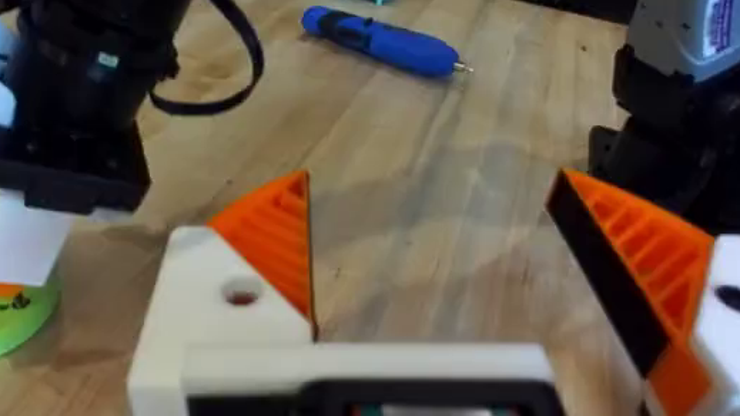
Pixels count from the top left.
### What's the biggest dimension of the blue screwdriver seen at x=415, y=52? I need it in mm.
Roughly 219 mm at its longest.

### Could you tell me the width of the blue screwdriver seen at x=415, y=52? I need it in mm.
I'd say 41 mm.

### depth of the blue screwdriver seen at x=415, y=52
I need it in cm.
60.5 cm, roughly.

